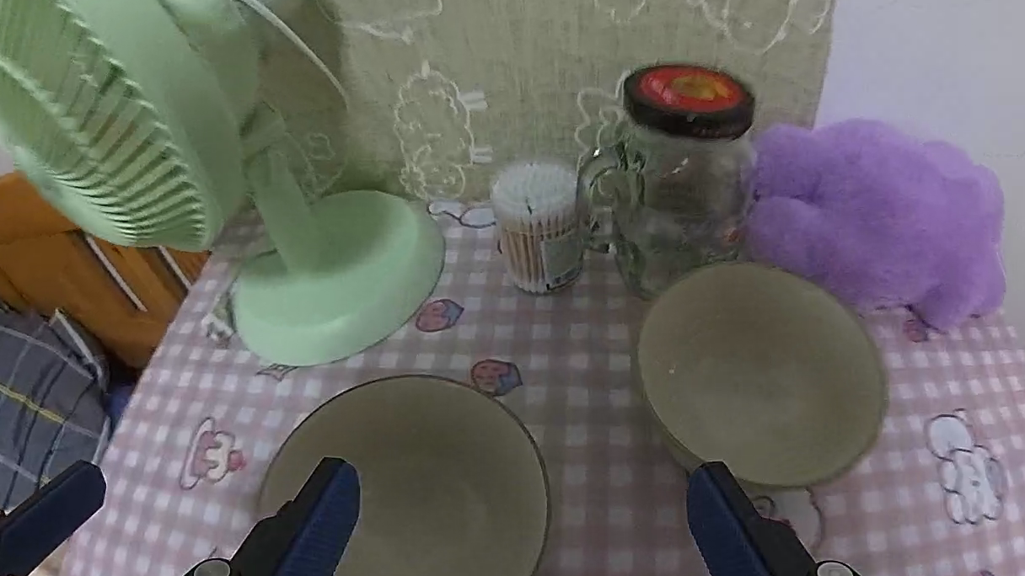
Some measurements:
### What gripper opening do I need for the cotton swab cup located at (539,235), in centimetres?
5.3 centimetres

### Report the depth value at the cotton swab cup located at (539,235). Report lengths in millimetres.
311 millimetres

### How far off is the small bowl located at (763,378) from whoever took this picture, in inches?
10.1 inches

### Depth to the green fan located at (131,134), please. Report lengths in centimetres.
14.6 centimetres

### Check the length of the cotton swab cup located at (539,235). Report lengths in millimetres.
88 millimetres

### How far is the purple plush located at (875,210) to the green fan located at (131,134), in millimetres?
396 millimetres

